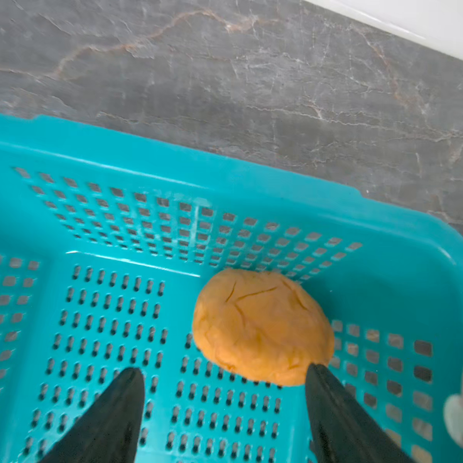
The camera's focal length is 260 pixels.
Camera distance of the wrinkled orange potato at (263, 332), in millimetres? About 150 millimetres
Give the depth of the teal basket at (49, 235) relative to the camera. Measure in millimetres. About 170 millimetres
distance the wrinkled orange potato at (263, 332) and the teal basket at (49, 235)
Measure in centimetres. About 14.8 centimetres
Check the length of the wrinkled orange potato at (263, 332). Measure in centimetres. About 8.7 centimetres
